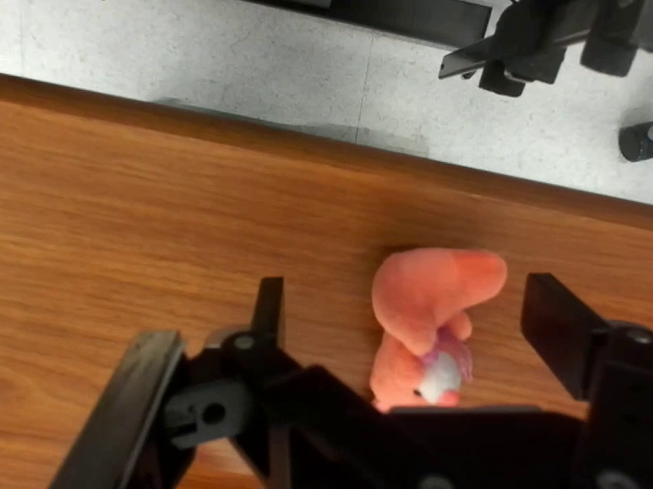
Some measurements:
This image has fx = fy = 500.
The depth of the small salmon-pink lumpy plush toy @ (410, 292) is 189 mm.
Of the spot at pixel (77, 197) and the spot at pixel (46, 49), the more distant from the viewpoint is the spot at pixel (46, 49).
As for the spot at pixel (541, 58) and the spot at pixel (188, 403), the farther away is the spot at pixel (541, 58).
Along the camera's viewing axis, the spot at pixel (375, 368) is 210 mm out.
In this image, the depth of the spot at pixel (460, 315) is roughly 203 mm.
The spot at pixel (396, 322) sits 190 mm from the camera.
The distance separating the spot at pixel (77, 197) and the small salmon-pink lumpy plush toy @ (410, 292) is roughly 133 mm.
